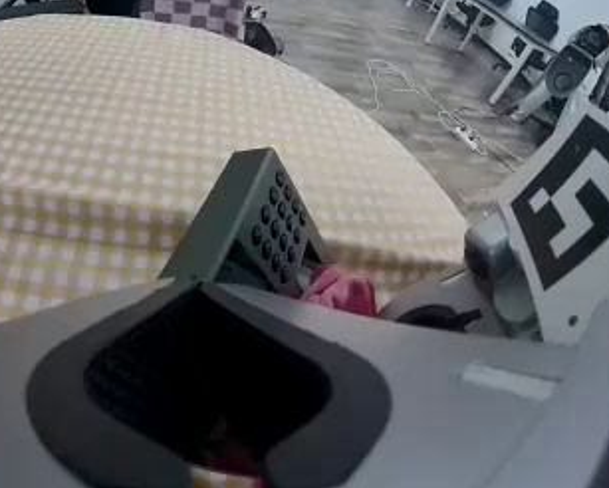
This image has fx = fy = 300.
What depth would a depth sensor at the camera report for the point at x=42, y=229 (centimetres)?
=> approximately 18.2 cm
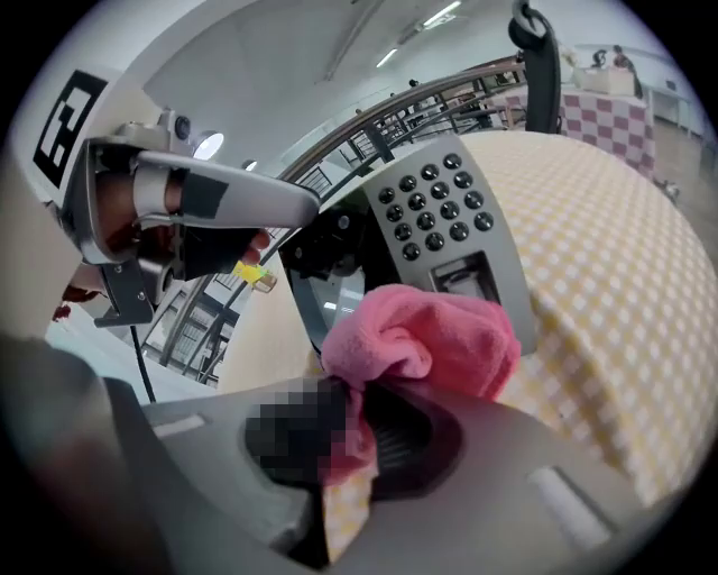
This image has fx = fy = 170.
What depth would a depth sensor at the camera report for the point at x=321, y=328 (centimetres)?
=> approximately 13.4 cm
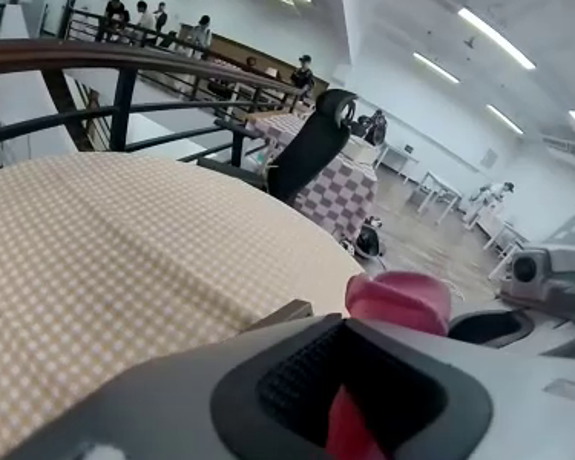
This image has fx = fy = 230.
What depth would a depth sensor at the camera report for the point at x=213, y=282 (centimetres)?
=> approximately 40.5 cm
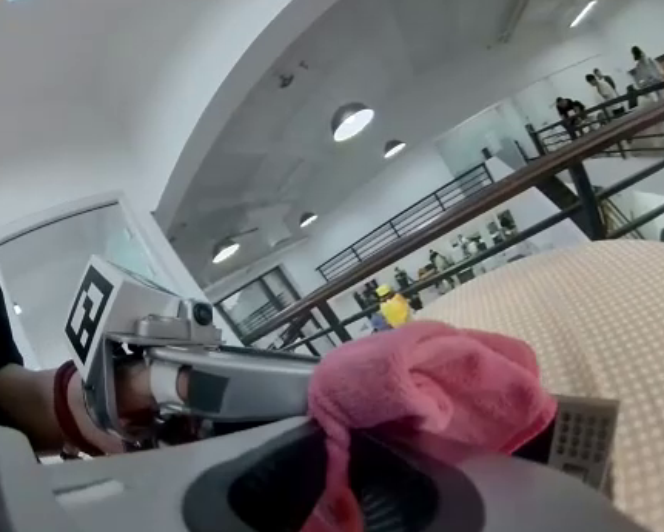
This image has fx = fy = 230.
What depth would a depth sensor at the camera report for the point at x=438, y=228 (centimetres)?
=> approximately 94.4 cm
